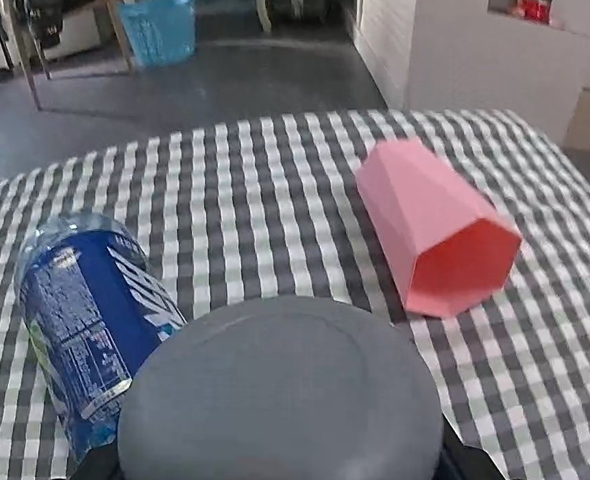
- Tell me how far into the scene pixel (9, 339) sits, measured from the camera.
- 21.2 cm
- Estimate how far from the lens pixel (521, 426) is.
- 17.4 cm
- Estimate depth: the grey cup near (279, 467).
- 6.2 cm
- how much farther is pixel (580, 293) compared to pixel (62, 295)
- 7.7 cm
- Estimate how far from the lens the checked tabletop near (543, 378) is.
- 19.2 cm
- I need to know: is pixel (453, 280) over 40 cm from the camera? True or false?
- False
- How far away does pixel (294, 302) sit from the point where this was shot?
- 10.0 cm
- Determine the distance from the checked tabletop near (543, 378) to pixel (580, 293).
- 7.7 cm
